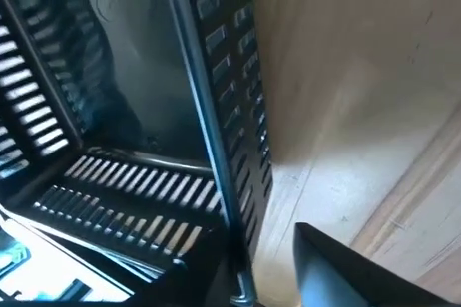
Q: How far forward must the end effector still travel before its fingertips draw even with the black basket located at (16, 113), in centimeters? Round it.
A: around 7 centimeters
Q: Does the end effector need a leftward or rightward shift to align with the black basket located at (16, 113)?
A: left
